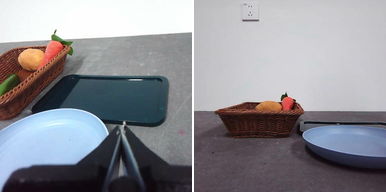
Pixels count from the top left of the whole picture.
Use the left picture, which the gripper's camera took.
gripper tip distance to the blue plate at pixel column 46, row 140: 219 mm.
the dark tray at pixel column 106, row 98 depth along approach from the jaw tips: 249 mm.
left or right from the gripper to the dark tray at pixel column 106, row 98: Left.
